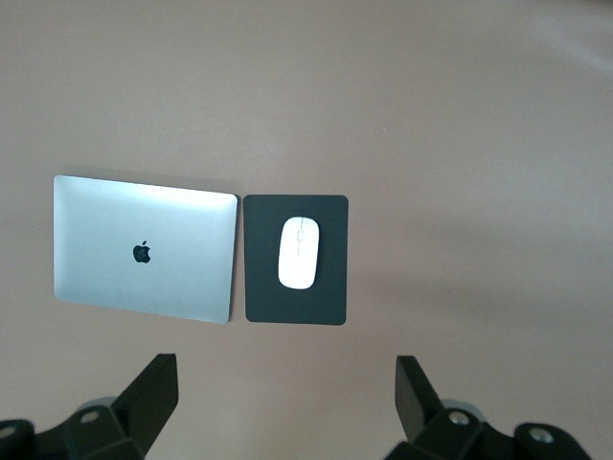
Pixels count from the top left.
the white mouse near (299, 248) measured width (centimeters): 5.7
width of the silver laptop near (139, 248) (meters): 0.209
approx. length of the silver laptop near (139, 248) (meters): 0.304
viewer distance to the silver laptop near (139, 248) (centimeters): 59.6
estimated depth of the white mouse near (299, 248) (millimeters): 565
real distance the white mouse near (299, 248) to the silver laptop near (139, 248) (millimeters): 261
